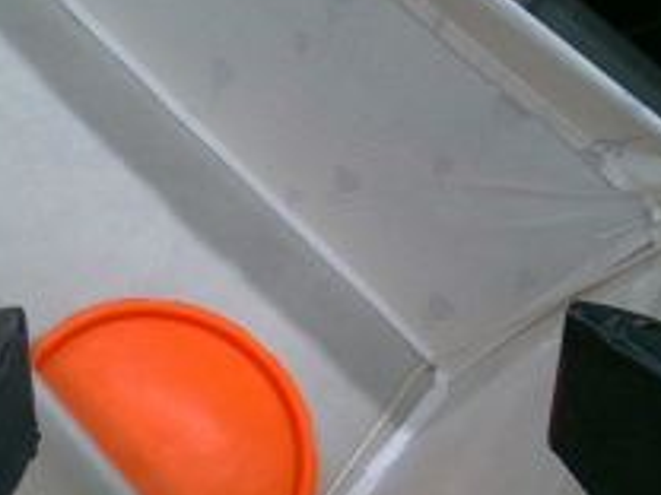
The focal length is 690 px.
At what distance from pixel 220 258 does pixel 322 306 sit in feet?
0.217

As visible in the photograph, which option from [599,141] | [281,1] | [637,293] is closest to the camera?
[637,293]

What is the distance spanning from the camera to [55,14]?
0.447 metres

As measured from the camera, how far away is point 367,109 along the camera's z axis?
0.381m

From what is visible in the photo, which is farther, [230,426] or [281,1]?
[281,1]

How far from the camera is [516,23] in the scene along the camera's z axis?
1.045ft

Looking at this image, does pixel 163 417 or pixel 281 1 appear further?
pixel 281 1

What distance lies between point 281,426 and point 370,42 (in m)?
0.198

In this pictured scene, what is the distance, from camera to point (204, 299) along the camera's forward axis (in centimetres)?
37.6

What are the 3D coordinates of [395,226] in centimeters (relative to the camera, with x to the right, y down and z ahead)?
(3.5, -1.1, 40.4)

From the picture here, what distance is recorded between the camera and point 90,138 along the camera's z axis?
403 mm

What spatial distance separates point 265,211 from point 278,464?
6.58 inches

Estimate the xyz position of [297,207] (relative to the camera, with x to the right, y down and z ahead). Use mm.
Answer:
(-22, -24, 436)

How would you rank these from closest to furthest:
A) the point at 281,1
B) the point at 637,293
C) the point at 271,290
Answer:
1. the point at 637,293
2. the point at 281,1
3. the point at 271,290

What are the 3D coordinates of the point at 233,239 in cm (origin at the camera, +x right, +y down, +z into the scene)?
(-5.8, -0.4, 40.8)

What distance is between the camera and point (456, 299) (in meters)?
0.401

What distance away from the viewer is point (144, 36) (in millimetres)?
439

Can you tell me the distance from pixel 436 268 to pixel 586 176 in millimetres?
95

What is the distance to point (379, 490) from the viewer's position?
1.157ft

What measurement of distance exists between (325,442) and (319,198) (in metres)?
0.147

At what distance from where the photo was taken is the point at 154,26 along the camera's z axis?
431 millimetres

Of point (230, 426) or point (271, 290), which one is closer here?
point (230, 426)

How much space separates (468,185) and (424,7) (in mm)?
91
